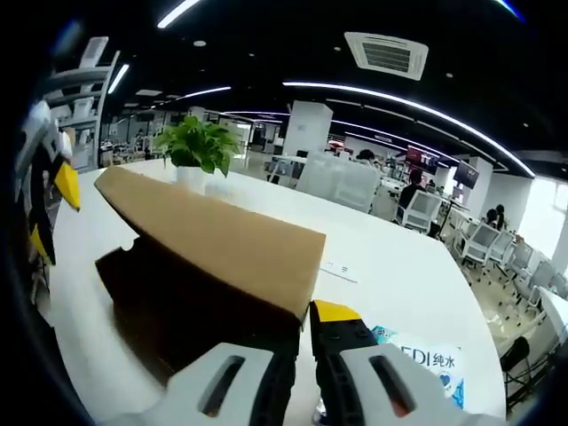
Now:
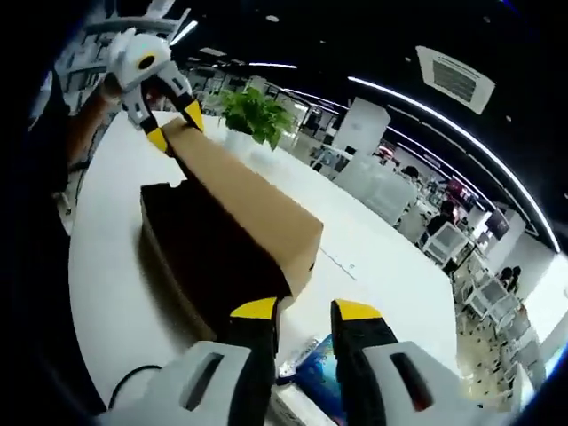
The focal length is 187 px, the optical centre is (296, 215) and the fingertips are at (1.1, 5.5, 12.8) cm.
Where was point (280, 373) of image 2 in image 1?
[315, 418]
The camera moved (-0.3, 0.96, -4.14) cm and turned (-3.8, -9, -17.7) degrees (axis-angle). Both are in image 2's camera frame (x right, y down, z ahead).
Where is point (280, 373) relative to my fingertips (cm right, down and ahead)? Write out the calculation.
Same point in image 1: (315, 418)
Lens distortion: too large to triangulate
Estimated depth ~ 19.1 cm
Right of the camera ~ -2.3 cm
Down from the camera ~ 21.9 cm
Offset = (right, down, depth) - fingertips = (-2.3, 21.9, 19.1) - (1.1, 5.5, 12.8) = (-3.4, 16.4, 6.3) cm
Between the fingers? no
